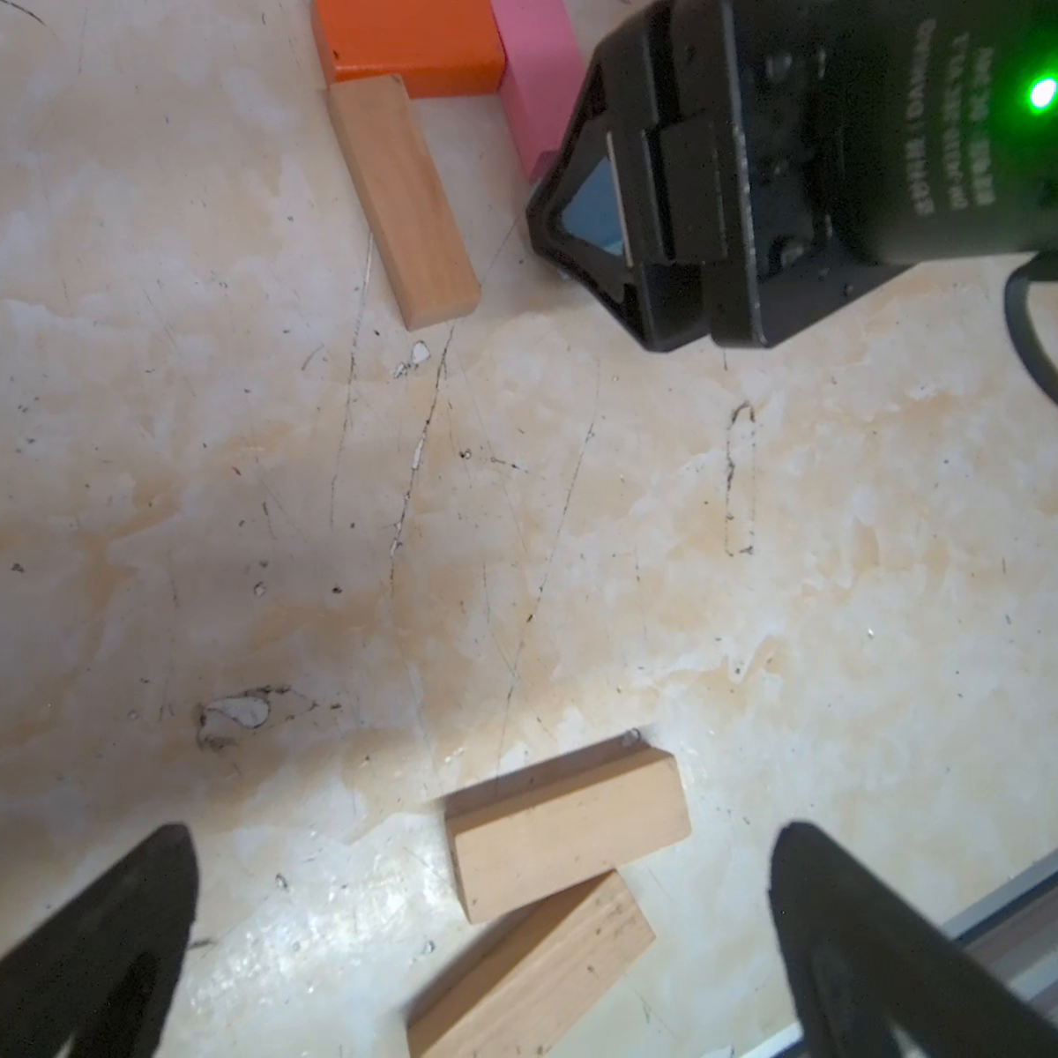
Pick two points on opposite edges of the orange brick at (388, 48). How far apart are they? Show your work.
Physical size ≈ 6.2 cm
Edges: (318, 48), (502, 48)
Size in the image = 502 - 318 = 184 px
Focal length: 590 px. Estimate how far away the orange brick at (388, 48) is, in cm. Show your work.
Distance = focal length * physical size / size in the image = 590 * 6.2 / 184 = 19.9 cm
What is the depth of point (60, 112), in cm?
18.0
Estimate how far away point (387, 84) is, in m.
0.195
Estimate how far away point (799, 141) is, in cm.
11.9
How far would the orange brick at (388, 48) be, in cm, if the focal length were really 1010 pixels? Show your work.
Distance = focal length * physical size / size in the image = 1010 * 6.2 / 184 = 34.0 cm
